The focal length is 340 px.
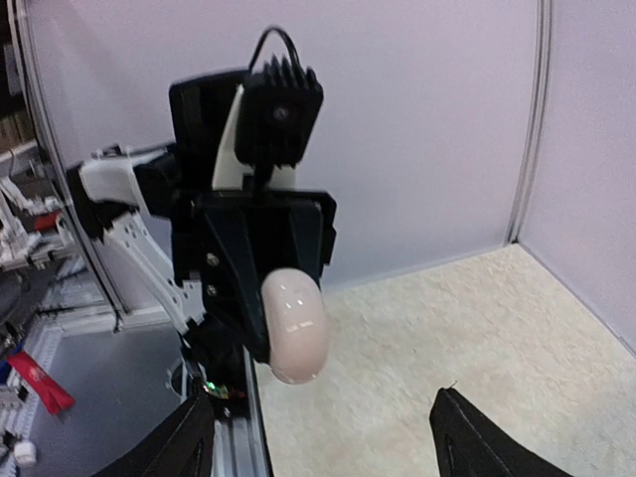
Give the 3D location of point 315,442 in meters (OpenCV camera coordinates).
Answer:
(-0.006, 0.300, 0.434)

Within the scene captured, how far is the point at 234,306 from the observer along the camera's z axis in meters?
0.177

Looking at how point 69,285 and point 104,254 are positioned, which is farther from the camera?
point 69,285

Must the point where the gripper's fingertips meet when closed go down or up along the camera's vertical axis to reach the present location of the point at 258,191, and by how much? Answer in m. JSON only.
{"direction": "up", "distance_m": 0.079}

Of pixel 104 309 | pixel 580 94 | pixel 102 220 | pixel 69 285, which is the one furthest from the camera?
pixel 69 285

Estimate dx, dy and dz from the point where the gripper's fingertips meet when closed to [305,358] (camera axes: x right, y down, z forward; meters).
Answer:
(-0.006, -0.009, 0.025)

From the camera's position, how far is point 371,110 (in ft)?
1.924

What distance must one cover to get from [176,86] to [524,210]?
2.819 ft

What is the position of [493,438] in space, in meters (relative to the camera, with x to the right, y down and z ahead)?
(0.040, 0.046, 0.061)

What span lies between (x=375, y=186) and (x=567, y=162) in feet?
1.497

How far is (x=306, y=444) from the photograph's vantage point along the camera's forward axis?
0.432 meters

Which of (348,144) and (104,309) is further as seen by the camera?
(104,309)

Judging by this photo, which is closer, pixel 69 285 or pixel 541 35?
pixel 541 35

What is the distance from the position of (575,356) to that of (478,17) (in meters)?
0.684

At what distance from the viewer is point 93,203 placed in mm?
387

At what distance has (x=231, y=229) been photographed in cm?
16.7

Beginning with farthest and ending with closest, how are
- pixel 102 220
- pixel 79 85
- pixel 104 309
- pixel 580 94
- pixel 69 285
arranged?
1. pixel 69 285
2. pixel 104 309
3. pixel 580 94
4. pixel 79 85
5. pixel 102 220

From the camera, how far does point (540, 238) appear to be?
746 millimetres

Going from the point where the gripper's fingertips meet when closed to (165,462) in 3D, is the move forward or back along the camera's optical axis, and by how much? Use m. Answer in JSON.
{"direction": "back", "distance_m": 0.034}

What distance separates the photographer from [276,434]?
0.447 metres

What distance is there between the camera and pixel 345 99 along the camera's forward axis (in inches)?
22.27

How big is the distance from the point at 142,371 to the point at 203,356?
0.706ft

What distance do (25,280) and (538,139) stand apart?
235.1 centimetres

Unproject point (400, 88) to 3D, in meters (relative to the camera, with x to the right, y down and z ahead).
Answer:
(0.151, -0.275, 0.577)

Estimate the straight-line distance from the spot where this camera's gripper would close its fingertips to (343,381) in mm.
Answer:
471

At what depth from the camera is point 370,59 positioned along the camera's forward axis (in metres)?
0.536

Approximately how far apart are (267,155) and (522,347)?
60.0 cm
